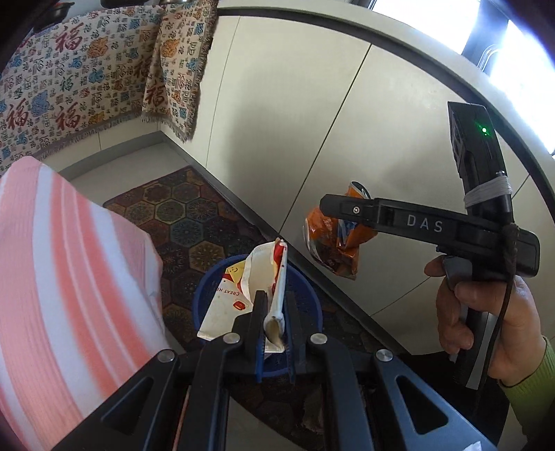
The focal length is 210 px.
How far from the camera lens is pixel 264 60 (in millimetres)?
410

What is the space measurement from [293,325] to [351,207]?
98 mm

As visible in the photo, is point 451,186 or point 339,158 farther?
point 339,158

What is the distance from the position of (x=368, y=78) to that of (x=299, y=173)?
0.999 feet

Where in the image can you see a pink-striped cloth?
(69,278)

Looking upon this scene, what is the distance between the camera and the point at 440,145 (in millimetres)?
283

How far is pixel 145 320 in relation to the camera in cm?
12.2

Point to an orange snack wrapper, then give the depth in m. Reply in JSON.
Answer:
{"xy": [333, 243], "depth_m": 0.172}

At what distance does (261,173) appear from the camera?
0.627 metres

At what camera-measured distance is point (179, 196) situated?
0.808 metres

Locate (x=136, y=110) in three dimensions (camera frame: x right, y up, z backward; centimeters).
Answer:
(-63.0, 59.5, -69.6)

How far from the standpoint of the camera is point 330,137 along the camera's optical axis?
43.3cm

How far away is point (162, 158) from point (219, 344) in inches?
43.45

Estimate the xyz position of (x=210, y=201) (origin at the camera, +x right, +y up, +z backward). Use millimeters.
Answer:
(-256, 157, -844)

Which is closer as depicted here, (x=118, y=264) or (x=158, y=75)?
(x=118, y=264)

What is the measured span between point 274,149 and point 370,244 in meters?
0.359

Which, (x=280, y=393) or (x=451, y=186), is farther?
(x=280, y=393)

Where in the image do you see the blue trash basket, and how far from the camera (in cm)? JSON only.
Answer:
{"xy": [205, 295], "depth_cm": 38.3}

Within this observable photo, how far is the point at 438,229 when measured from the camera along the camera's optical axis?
3.61 inches

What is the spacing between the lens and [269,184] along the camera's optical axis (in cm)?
63.0
